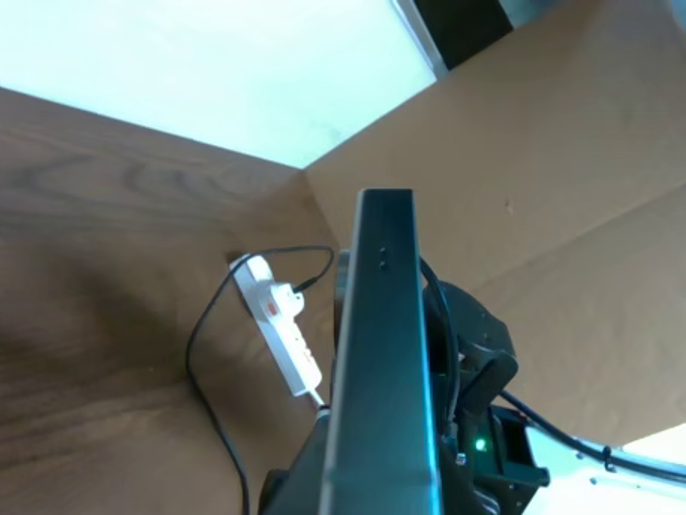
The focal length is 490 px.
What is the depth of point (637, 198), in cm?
93.5
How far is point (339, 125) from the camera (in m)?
1.006
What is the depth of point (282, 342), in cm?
67.0
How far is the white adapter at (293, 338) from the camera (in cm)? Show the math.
Physical size ≈ 20.4 cm
Opposite edges: (252, 256), (317, 384)
Size in the image = √((317 - 252)² + (384 - 256)²) = 144 px
Depth = focal length × physical size / size in the image = 490 × 20.4 / 144 = 69.4 cm
